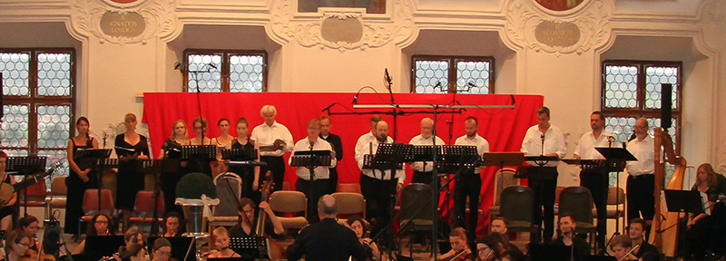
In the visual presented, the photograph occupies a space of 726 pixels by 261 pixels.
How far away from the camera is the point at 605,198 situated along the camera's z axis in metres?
10.0

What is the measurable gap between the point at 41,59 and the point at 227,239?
7.33 meters

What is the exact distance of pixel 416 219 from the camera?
9953 millimetres

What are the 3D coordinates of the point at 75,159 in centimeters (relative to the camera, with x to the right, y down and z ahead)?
(-364, 36, 1063)

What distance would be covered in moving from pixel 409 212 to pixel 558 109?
369cm

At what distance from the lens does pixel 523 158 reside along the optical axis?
384 inches

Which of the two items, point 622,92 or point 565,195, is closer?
point 565,195

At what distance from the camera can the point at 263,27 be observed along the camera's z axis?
42.0 feet

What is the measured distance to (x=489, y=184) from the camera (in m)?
12.2

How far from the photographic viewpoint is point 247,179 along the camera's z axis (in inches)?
416

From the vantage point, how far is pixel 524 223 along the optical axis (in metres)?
10.1

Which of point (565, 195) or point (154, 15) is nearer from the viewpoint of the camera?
point (565, 195)

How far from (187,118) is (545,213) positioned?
529 cm

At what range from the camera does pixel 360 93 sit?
1237cm

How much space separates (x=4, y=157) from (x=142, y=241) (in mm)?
3327

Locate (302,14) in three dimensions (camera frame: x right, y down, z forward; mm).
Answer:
(-914, -1753, 12727)

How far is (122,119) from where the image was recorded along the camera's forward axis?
12.6 m

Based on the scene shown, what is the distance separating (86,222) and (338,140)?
3.39 meters

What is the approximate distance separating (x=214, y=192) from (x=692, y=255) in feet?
18.5

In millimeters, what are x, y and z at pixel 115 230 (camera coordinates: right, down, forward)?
(-2757, 1118, 9367)
